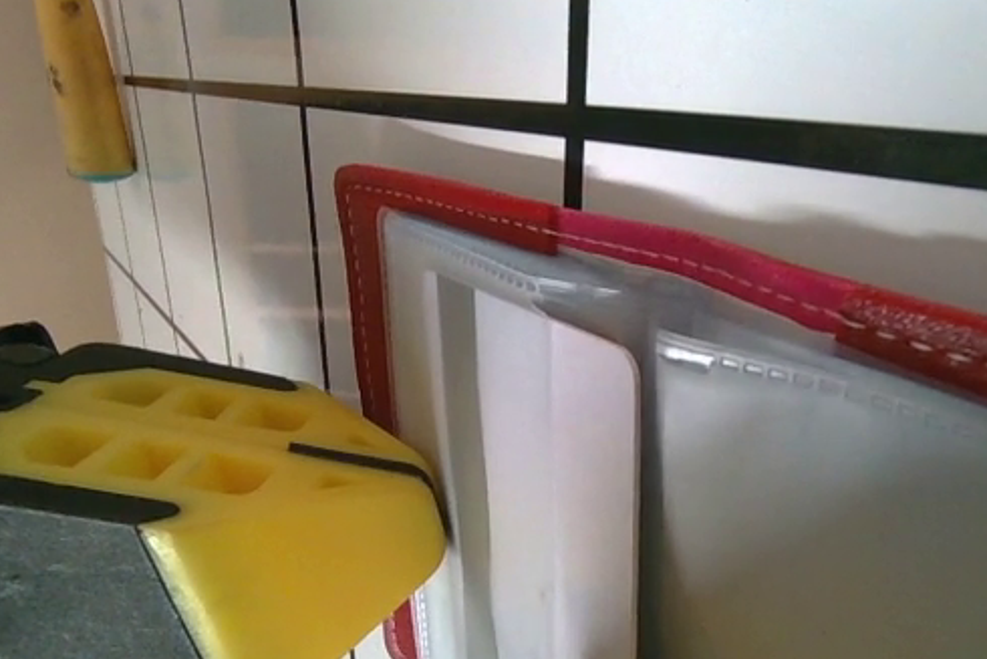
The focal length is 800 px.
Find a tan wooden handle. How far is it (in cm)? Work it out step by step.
Location: (75, 59)
Edge pixels: (45, 64), (110, 50)
Size in pixels = sqrt((110 - 45)**2 + (64 - 50)**2) = 66 px
True size ~ 2.5 cm
Distance = focal length * true size / size in pixels = 800 * 2.5 / 66 = 30.3 cm
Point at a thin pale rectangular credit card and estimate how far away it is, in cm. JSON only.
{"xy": [597, 522], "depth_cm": 8.5}
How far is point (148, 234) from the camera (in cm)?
35.9
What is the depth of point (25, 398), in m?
0.122
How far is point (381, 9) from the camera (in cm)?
13.0
